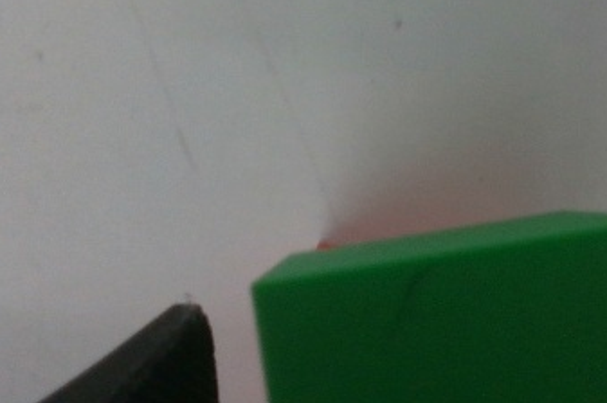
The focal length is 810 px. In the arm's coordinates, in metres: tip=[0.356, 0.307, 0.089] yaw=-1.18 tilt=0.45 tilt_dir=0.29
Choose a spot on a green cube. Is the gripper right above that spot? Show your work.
Green cube: pixel (471, 358)
Going straight down, the gripper lands at: (462, 373)
Gap right in the image ≈ 0.000 m
Gap up in the image ≈ 0.004 m
Image right, in the arm's axes = (cos(yaw), sin(yaw)) = (cos(-1.18), sin(-1.18)) = (0.381, -0.925)
Image up, in the arm's axes = (-sin(yaw), cos(yaw)) = (0.925, 0.381)
Move = gap right × image right + gap up × image up = 0.000 × (0.381, -0.925) + 0.004 × (0.925, 0.381) = (0.004, 0.002) m
Goal = tip + move = (0.356, 0.307) + (0.004, 0.002) = (0.360, 0.309) m
Length of the move = √(0.004² + 0.002²) = 0.004 m
Lined up (within 0.02 m)? 0.004 < 0.02, so yes
